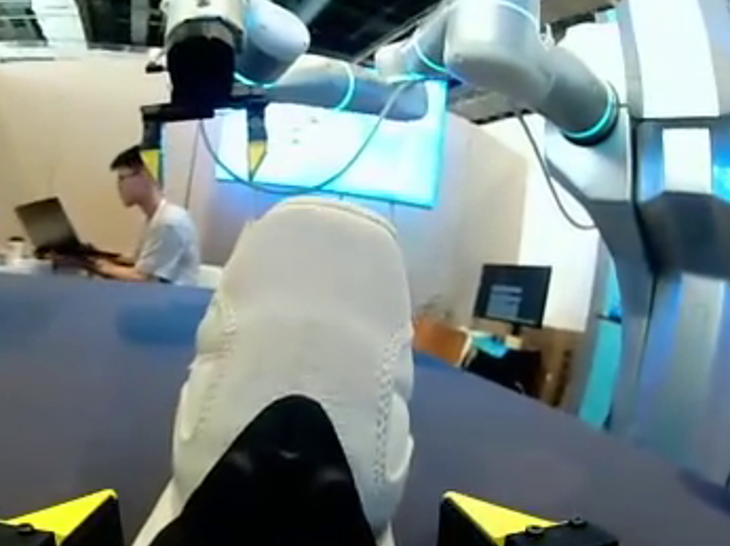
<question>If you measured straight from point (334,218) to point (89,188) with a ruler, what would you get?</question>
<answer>249.6 cm</answer>
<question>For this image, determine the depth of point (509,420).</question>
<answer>37.0 cm</answer>
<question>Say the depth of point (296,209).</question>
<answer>10.3 cm</answer>
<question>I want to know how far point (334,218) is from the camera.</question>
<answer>10.4 cm</answer>
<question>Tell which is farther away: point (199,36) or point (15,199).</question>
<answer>point (15,199)</answer>
